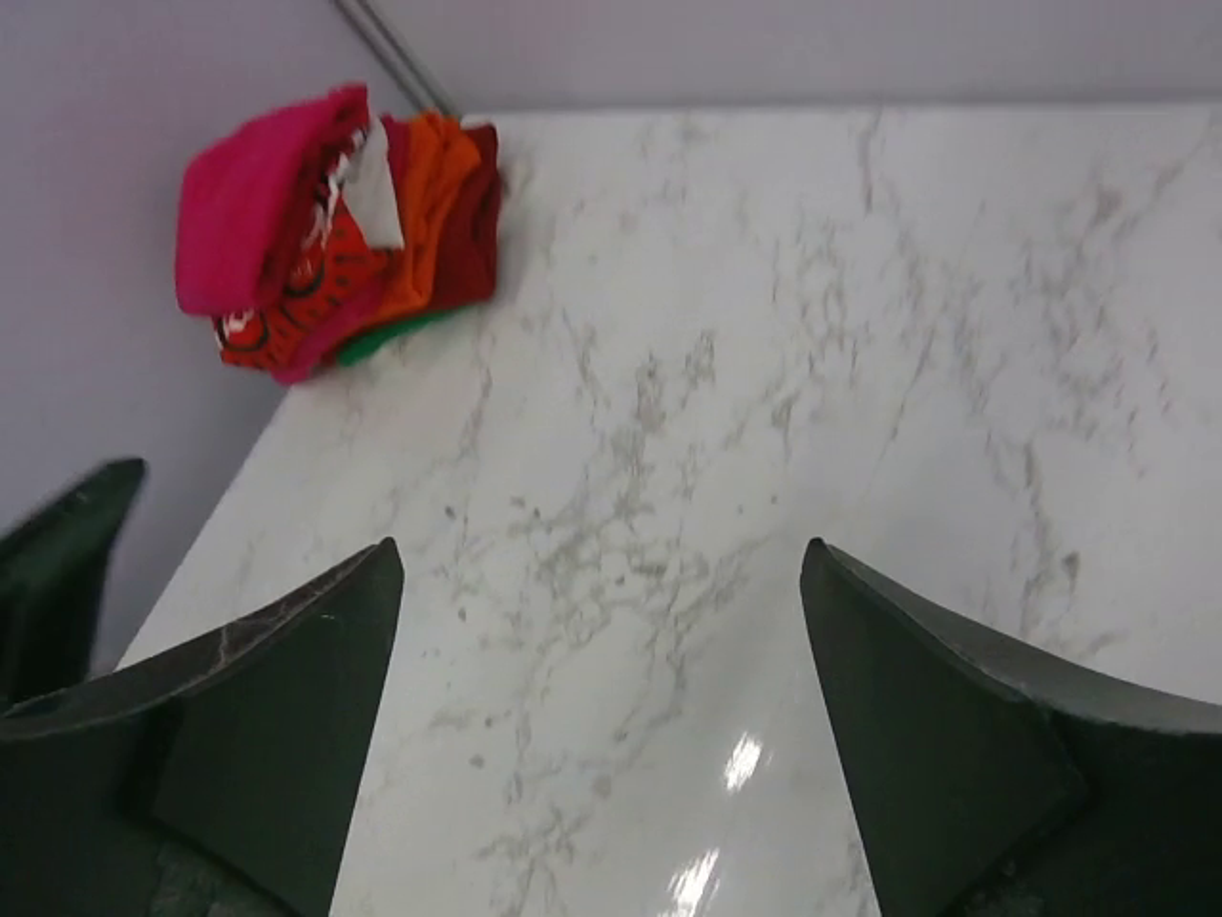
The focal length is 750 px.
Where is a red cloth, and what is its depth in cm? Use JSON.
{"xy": [249, 190], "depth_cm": 57.8}
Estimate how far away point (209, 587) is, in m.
0.688
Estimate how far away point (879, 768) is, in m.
0.109
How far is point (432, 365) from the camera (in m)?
0.680
